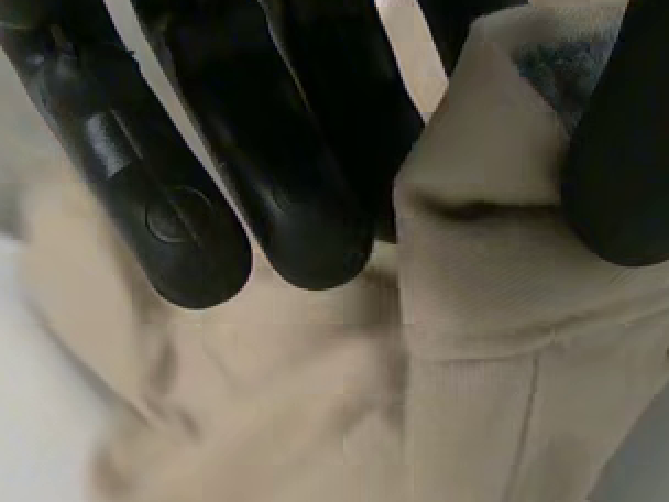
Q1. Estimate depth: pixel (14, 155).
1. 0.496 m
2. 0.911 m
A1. 1.

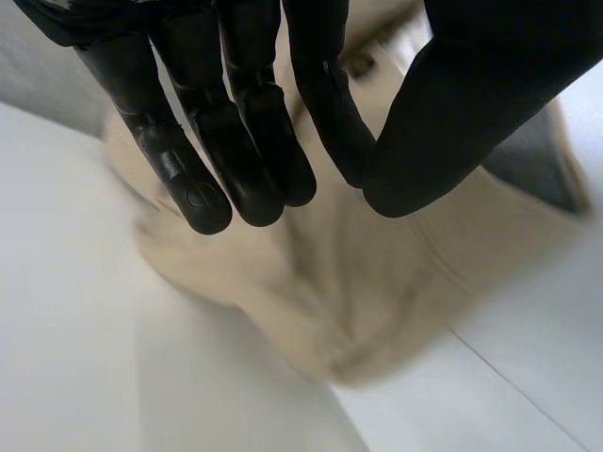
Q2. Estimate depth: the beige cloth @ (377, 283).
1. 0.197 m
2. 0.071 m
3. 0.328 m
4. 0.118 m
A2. 1.

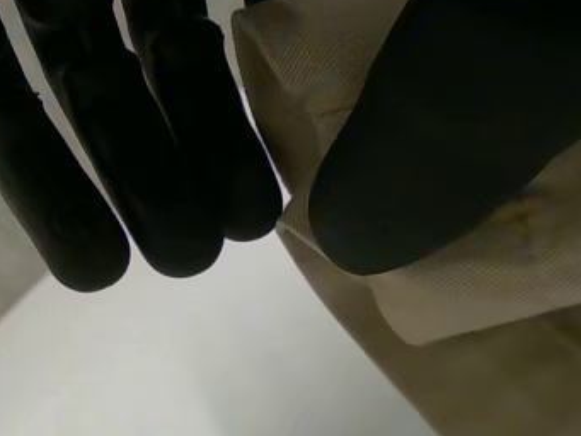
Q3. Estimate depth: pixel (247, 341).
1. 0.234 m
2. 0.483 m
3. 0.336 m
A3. 3.

